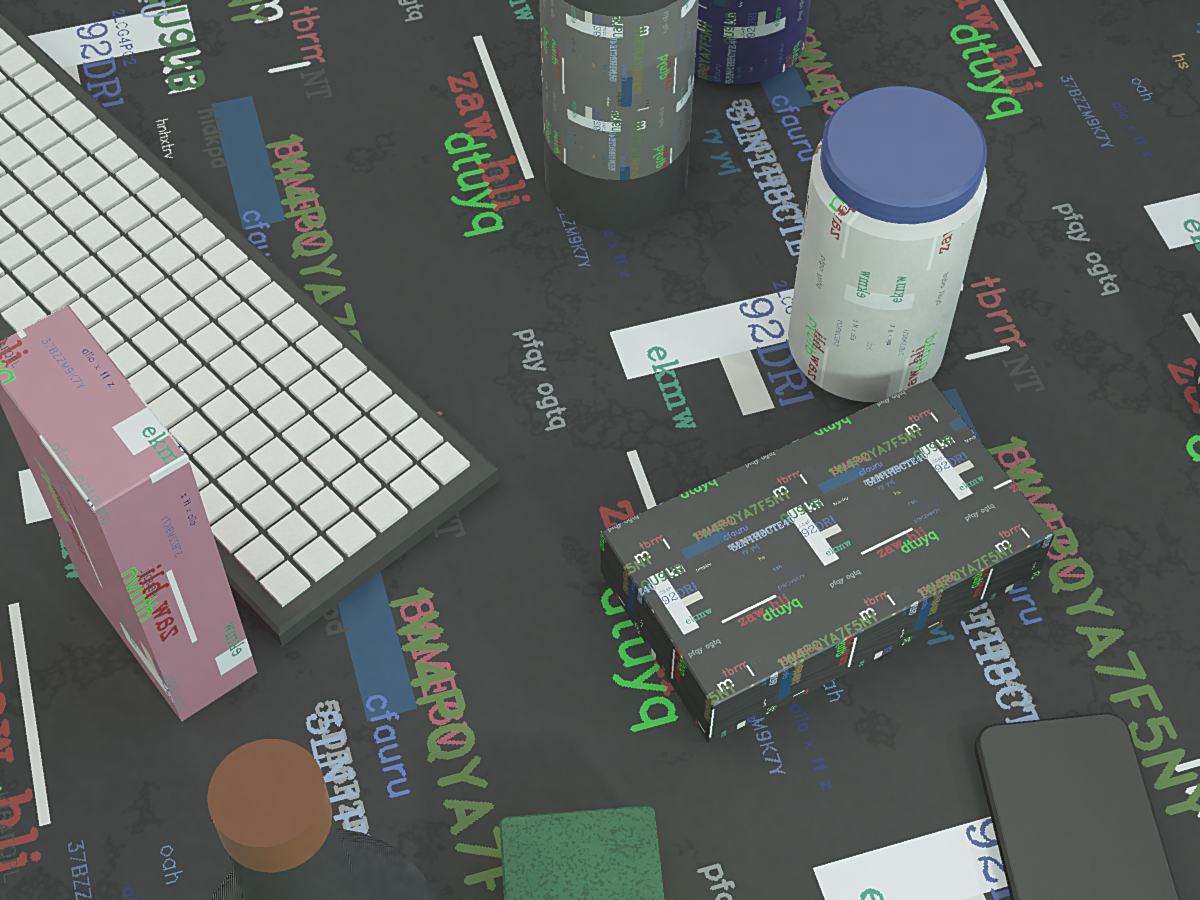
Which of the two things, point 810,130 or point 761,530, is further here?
point 810,130

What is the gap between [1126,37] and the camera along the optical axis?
106.4 centimetres

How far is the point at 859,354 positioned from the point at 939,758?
193mm

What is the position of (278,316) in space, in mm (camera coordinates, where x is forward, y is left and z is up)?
(929, 159, 66)

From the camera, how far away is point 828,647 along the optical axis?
2.638 ft

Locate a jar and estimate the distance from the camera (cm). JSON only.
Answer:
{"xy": [885, 241], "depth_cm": 81.7}

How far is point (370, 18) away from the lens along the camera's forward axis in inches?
42.15

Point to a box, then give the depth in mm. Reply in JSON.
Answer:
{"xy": [125, 509], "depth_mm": 691}

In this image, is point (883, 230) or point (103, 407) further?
point (883, 230)

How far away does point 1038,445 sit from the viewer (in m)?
0.908

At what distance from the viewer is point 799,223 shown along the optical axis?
0.986 meters

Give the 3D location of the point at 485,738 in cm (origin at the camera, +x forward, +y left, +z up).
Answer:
(82.1, 5.0, -12.6)

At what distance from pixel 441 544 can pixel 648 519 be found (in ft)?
0.338

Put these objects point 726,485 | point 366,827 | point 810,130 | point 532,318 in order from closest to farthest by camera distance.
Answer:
point 366,827
point 726,485
point 532,318
point 810,130

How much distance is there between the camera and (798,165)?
1009 mm

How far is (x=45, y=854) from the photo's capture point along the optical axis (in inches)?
31.11

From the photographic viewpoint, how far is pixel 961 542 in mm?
833

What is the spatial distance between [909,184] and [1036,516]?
160 millimetres

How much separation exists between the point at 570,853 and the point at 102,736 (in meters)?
0.218
